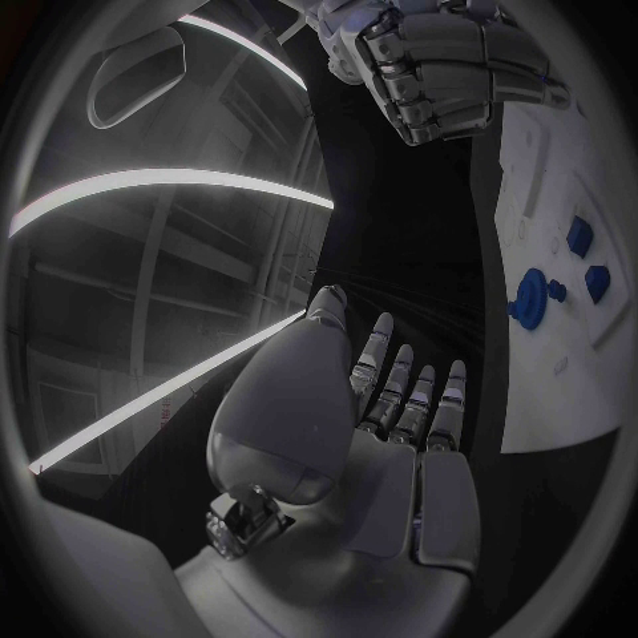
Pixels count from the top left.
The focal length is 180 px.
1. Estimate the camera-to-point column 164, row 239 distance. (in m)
About 1.47 m.
